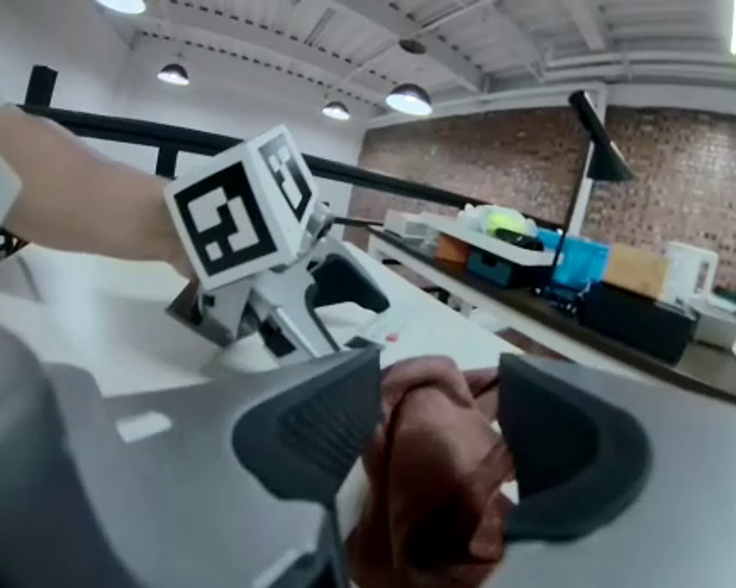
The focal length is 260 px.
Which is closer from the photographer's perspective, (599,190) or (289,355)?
(289,355)

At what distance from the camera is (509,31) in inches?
50.95

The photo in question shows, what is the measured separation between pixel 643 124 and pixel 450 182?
2630mm

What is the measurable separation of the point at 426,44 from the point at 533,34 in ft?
4.170

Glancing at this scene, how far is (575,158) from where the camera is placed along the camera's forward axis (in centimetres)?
177.4

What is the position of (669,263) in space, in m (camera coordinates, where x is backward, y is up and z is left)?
(-0.252, 0.018, -0.507)

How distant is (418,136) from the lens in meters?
4.026

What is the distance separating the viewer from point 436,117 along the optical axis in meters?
3.556

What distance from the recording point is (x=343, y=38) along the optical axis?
103.93 inches

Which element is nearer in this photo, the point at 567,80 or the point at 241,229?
the point at 241,229

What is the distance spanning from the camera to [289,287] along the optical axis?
0.174 m

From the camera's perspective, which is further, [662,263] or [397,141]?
[397,141]

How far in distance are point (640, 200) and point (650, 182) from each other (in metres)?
0.200

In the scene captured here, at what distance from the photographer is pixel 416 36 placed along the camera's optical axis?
5.883 ft

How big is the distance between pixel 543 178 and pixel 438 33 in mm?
2202

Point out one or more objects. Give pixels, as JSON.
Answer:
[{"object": "crumpled brown cloth", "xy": [424, 485]}]

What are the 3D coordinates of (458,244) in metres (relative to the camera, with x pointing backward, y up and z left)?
(-0.676, 0.133, -0.251)

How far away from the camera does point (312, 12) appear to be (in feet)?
7.013
